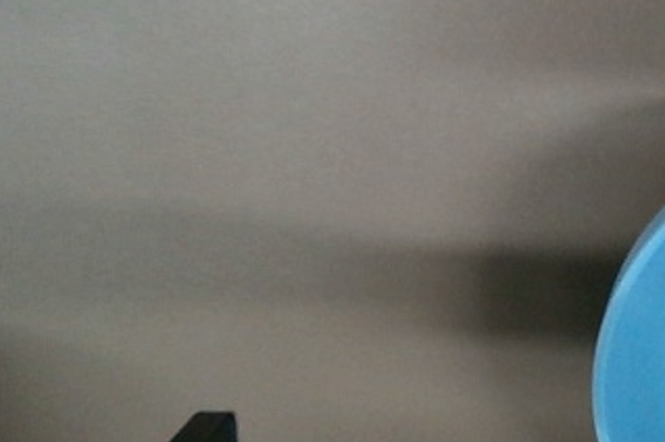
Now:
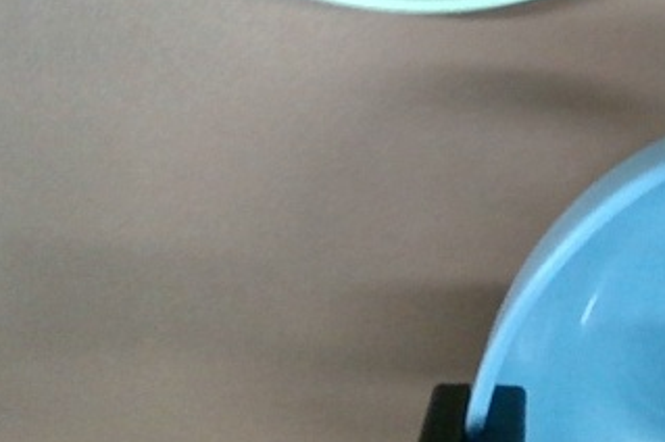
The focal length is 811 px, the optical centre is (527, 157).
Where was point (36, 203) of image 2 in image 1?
[154, 73]
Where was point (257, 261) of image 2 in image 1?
[364, 129]
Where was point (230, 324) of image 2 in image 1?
[338, 190]
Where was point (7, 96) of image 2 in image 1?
out of view
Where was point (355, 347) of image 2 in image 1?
[457, 212]
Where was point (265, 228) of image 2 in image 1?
[373, 96]
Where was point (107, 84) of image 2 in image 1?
out of view
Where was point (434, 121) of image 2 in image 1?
out of view
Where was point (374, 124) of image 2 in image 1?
out of view
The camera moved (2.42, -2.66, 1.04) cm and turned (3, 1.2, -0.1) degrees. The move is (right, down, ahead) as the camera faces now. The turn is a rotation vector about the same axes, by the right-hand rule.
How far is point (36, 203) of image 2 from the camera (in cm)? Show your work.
Match in image 1: (154, 73)
Lens distortion: small
Without the rotation = (154, 73) rotated by (-3, -1.2, 0.1) degrees = (135, 114)
Shift in x = 135 − 36 = 99 px
Pixels from centre = 135 − 527 = -392 px
Depth = (focal length × move right − pixels from centre × move ahead) / shift = (811 × 2.42 − (-392) × 1.04) / 99 = (1962.62 − (-407.68)) / 99 = 2370.3 / 99 = 23.9 cm
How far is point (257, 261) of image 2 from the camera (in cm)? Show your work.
Match in image 1: (364, 129)
Lens distortion: small
Without the rotation = (364, 129) rotated by (-3, -1.2, 0.1) degrees = (346, 171)
Shift in y = 171 − 261 = -90 px
Pixels from centre = 171 − 157 = 14 px
Depth = (focal length × move down − pixels from centre × move ahead) / shift = (811 × (-2.66) − 14 × 1.04) / (-90) = (-2157.26 − 14.56) / (-90) = -2171.82 / (-90) = 24.1 cm
